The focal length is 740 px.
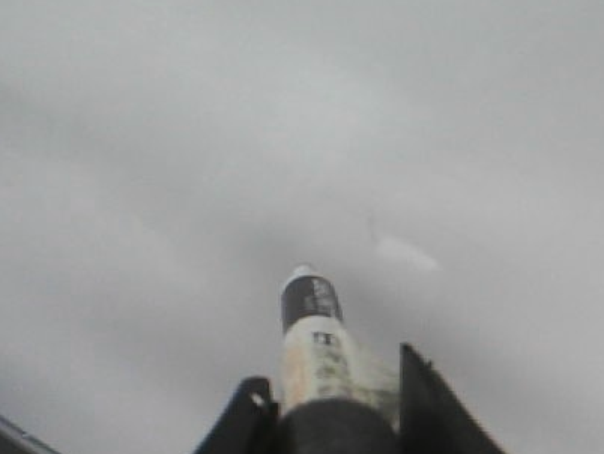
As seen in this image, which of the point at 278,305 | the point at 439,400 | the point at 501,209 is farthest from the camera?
the point at 278,305

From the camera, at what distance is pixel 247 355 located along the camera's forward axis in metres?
0.354

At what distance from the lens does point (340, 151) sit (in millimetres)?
271

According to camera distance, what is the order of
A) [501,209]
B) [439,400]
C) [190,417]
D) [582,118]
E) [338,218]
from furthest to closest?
[190,417] > [338,218] > [501,209] > [582,118] > [439,400]

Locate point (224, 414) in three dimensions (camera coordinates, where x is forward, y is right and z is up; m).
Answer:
(0.100, -0.010, -0.025)

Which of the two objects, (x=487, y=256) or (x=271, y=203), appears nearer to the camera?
(x=487, y=256)

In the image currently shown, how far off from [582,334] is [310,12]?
15.1cm

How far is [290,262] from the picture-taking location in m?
0.311

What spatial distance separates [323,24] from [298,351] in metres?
0.146

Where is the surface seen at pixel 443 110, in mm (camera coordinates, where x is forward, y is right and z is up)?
(245, 47, 39)

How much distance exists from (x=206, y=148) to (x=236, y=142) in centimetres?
1.5

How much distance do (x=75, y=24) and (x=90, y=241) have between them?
0.108 meters

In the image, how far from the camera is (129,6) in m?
0.277

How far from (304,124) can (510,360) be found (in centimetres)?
12.2

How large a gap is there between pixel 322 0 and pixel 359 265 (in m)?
0.105

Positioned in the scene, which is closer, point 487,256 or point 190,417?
point 487,256

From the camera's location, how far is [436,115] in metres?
0.247

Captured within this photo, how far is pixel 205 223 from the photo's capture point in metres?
0.319

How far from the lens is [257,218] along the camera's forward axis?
30.5 centimetres

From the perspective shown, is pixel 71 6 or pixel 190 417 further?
pixel 190 417

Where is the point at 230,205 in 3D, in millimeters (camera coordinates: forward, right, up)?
(308, -30, 9)

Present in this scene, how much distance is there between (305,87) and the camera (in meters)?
0.263

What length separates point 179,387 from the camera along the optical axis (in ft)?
1.279
